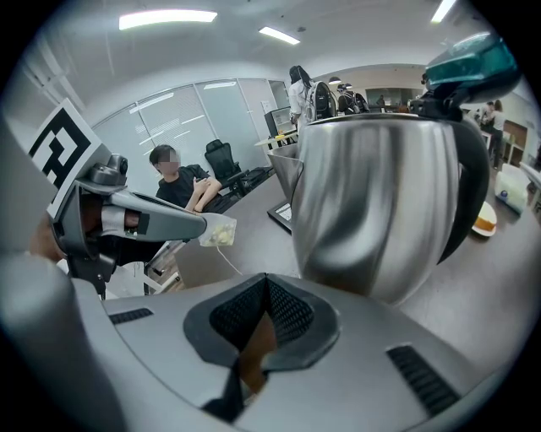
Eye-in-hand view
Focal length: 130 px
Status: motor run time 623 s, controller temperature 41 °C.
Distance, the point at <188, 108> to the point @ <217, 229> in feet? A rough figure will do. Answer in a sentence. The estimated distance from the point @ <217, 229> to the point at <188, 108> is 10ft.
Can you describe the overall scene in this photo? A wide-angle view shows an indoor room with a grey table, ceiling lights and pale partition walls. A shiny metal kettle stands close to the camera, with gripper jaws at the bottom of the view. A person in a dark shirt sits beyond the table near an office chair, and other people are in the background.
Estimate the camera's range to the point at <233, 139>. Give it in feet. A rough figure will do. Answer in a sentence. From the viewpoint of this photo, the point at <233, 139> is 9ft away.
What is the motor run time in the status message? The motor run time is 623 s.
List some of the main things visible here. Metal kettle, table, seated person, office chair, black-and-white marker, ceiling lights.
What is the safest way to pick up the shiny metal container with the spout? Grip it by its dark handle and keep it upright, since the metal body may be hot and there may be liquid inside.
